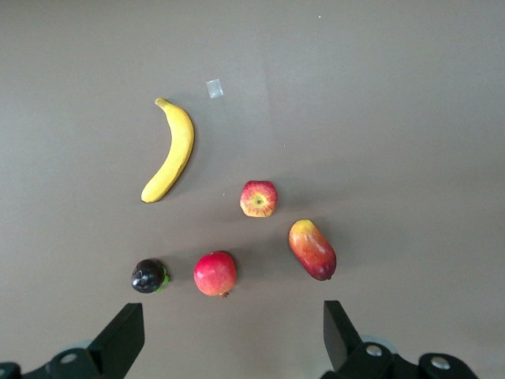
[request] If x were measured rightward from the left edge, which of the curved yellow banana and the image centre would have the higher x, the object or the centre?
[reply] the centre
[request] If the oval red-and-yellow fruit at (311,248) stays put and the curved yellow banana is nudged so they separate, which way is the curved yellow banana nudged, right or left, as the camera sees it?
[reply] left
